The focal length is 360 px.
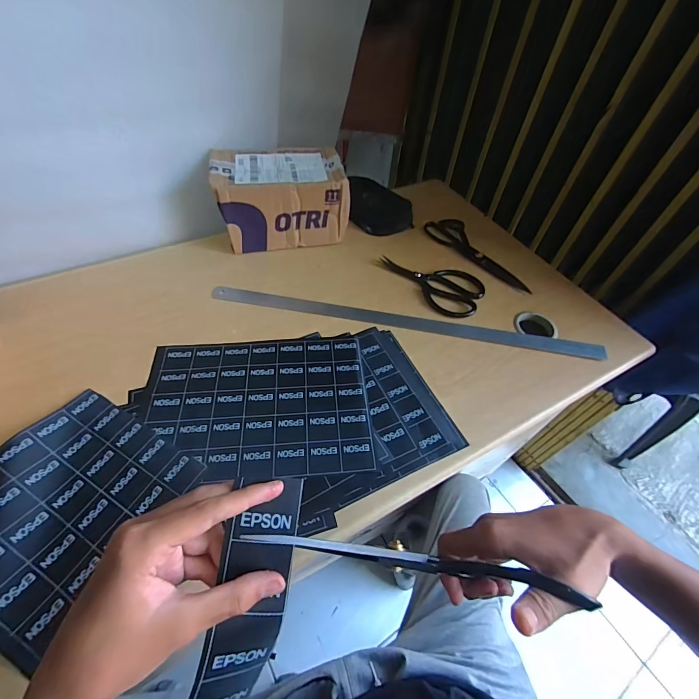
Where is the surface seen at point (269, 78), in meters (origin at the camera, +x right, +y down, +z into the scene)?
(-0.158, -0.538, 0.706)

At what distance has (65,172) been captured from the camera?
1.912ft

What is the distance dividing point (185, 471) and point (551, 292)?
24.86 inches

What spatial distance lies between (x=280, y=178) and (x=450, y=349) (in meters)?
0.39

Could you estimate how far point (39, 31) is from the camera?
493mm

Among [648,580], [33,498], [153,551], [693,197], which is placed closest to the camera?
[153,551]

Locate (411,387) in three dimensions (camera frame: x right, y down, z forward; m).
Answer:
(0.088, 0.054, 0.499)

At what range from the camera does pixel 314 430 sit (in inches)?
17.79

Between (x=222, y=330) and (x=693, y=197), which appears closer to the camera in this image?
(x=222, y=330)

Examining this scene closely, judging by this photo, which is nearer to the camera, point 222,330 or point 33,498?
point 33,498

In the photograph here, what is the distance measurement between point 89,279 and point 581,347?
805 mm

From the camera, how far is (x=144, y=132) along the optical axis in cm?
64.6

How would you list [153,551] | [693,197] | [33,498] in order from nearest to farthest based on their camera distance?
1. [153,551]
2. [33,498]
3. [693,197]

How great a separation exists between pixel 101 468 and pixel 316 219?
49.3 centimetres

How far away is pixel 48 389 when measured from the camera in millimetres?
471

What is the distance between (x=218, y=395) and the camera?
47.6 centimetres

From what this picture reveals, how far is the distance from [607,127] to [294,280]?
638mm

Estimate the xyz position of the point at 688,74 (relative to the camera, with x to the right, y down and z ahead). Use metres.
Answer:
(0.516, -0.420, 0.542)

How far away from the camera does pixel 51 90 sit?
1.748 ft

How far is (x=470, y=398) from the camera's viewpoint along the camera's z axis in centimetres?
49.6

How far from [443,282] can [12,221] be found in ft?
2.27

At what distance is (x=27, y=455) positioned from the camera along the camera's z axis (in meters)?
0.40

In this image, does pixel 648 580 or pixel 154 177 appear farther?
pixel 154 177
